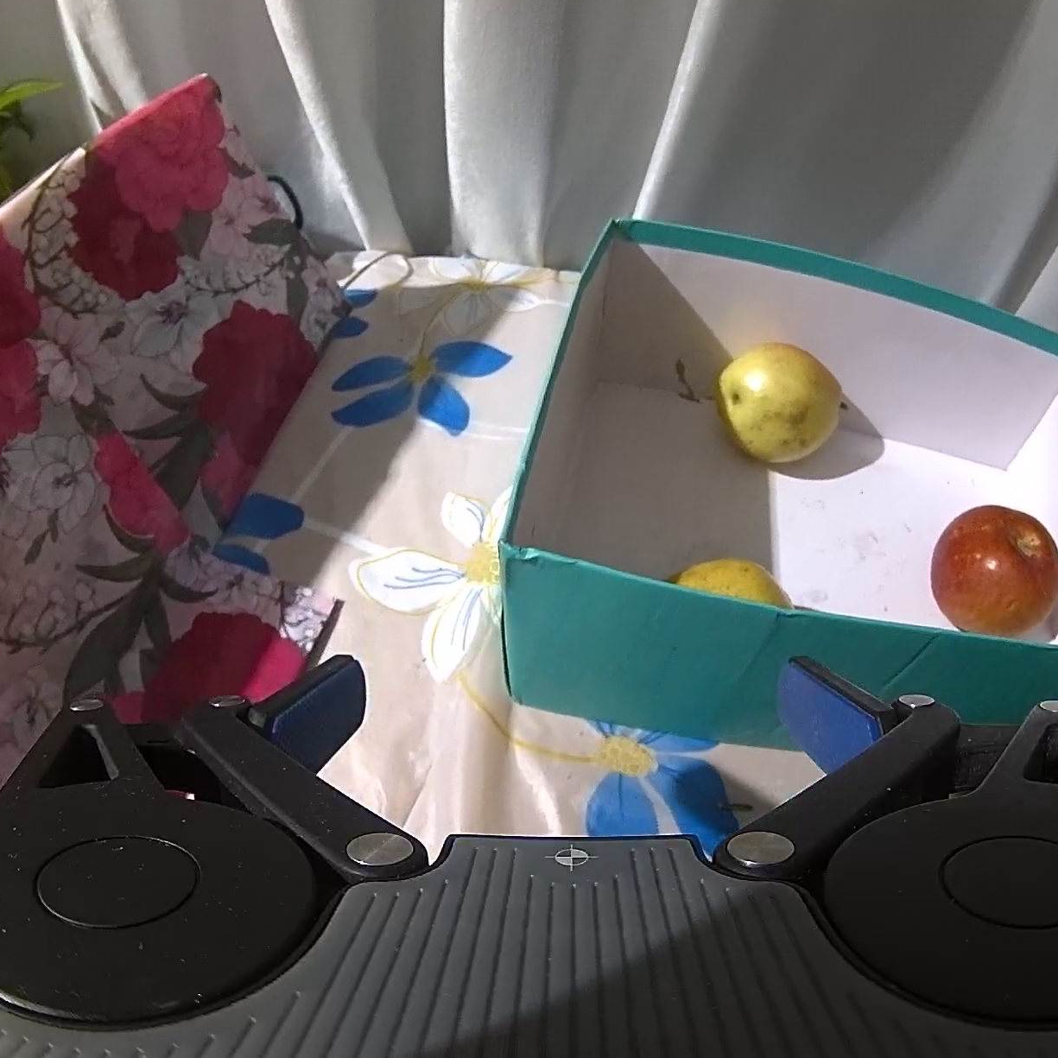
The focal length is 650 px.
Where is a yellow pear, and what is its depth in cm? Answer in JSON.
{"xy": [776, 396], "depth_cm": 30.4}
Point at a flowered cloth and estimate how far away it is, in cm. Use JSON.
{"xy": [94, 365], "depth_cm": 23.8}
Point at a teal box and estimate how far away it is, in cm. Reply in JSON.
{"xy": [967, 404], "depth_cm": 32.6}
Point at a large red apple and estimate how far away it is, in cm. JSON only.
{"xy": [997, 564], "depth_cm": 24.6}
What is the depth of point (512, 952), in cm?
4.7
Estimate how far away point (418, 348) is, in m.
0.39
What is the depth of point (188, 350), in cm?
28.2
